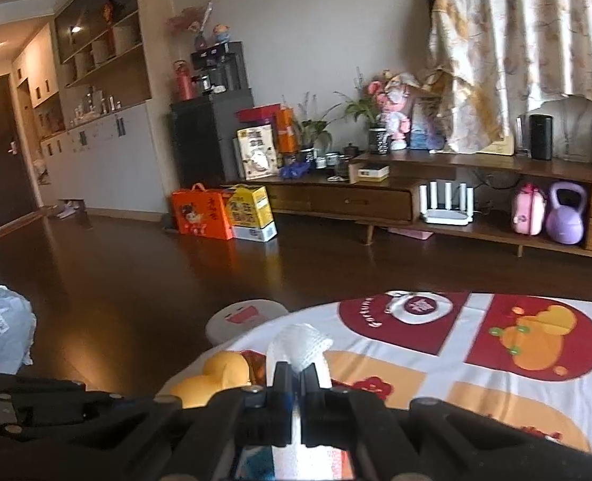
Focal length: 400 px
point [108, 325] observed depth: 5.8 feet
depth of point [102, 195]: 11.7 feet
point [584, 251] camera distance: 4.5 feet
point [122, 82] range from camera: 10.1 feet
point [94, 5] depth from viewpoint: 9.1 feet
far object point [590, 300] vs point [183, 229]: point [183, 229]
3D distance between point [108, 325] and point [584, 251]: 7.3 feet
